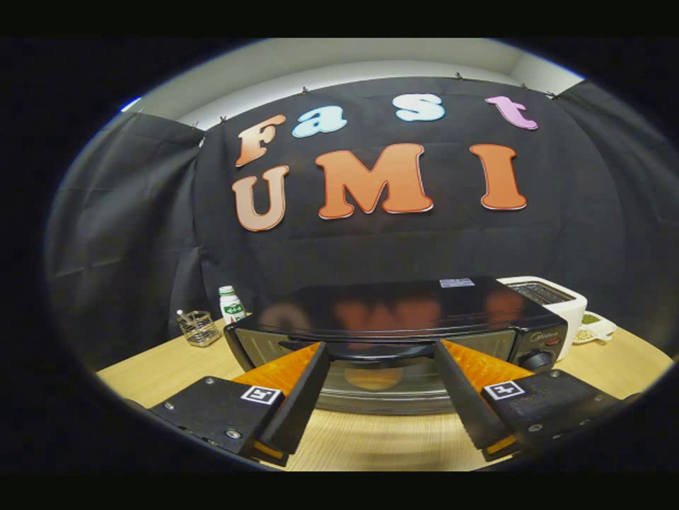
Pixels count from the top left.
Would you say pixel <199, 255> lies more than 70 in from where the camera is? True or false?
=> False.
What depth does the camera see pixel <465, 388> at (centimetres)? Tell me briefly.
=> From the lens, pixel <465, 388> is about 6.6 cm away.
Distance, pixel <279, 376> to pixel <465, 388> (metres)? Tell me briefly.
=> The Euclidean distance from pixel <279, 376> to pixel <465, 388> measures 0.106 m.
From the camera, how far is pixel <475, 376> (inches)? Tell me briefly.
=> Along the camera's viewing axis, pixel <475, 376> is 2.8 in out.
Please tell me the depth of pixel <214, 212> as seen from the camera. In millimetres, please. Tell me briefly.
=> Pixel <214, 212> appears at a camera distance of 798 mm.
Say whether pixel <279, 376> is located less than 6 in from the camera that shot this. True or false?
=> True.
